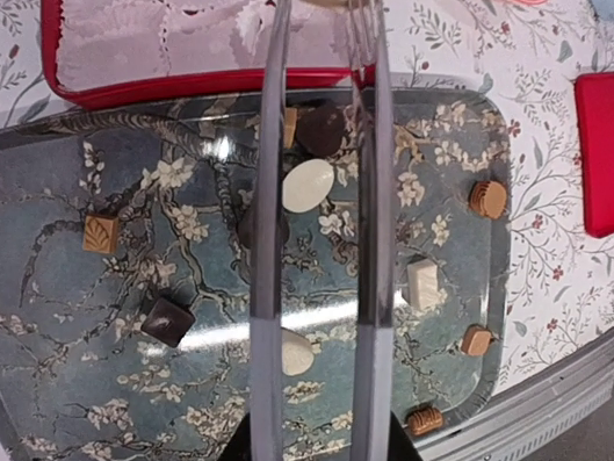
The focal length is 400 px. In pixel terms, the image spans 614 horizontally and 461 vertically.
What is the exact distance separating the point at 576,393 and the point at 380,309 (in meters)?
0.551

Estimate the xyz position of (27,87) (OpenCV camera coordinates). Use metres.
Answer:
(-0.185, -0.093, 0.205)

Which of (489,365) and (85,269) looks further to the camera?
(489,365)

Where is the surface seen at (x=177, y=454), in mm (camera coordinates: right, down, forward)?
(-106, 181, 274)

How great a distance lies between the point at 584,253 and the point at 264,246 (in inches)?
17.66

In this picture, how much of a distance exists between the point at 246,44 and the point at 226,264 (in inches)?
5.51

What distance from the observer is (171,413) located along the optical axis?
26.6cm

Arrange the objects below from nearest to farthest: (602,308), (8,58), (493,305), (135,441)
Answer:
(8,58)
(135,441)
(493,305)
(602,308)

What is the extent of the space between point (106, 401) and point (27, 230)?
0.135 meters

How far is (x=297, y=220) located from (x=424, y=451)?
0.283 meters

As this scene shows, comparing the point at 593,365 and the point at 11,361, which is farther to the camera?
the point at 593,365

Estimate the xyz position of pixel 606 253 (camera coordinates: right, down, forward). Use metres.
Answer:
(0.367, 0.030, 0.390)

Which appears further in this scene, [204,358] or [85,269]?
[204,358]

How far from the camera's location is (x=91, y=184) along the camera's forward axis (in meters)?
0.225

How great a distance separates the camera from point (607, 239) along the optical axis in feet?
1.266

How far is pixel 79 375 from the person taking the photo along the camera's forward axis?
24.2cm

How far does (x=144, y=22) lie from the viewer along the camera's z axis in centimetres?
20.9

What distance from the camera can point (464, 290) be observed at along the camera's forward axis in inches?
12.64

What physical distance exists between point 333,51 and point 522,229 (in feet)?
0.783

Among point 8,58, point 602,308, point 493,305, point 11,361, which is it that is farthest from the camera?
point 602,308

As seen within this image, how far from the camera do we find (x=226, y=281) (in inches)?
10.22

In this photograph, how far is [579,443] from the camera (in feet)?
1.531

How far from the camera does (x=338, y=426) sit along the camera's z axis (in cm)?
31.0
